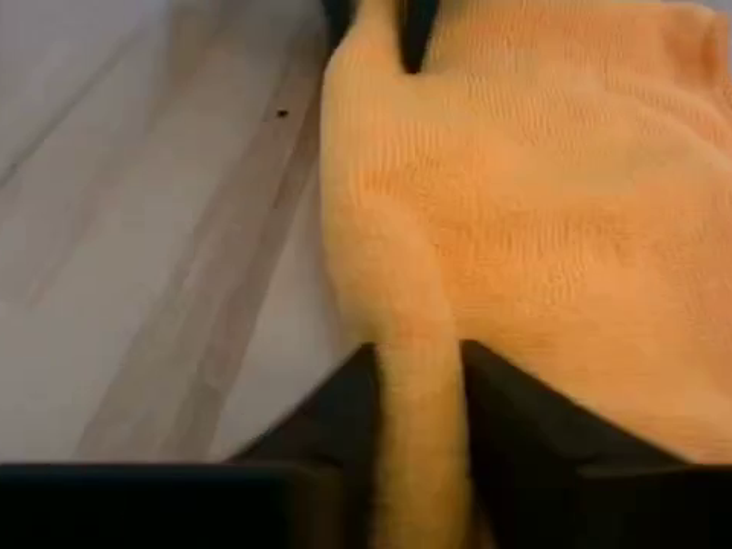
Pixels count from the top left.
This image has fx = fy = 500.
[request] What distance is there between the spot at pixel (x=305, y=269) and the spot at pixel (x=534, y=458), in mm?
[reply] It's about 63 millimeters.
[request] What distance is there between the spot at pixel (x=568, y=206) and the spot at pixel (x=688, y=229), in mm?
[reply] It's about 34 millimeters.
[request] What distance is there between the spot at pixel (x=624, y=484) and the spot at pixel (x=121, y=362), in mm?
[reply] It's about 85 millimeters.
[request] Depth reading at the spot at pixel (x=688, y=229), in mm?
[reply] The depth is 129 millimeters.
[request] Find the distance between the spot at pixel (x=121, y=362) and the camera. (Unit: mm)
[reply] Depth: 93 millimeters.
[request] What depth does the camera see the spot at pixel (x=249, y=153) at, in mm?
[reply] Roughly 126 millimeters from the viewpoint.
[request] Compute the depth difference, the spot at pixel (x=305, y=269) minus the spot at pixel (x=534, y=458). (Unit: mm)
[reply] About 45 millimeters further away.
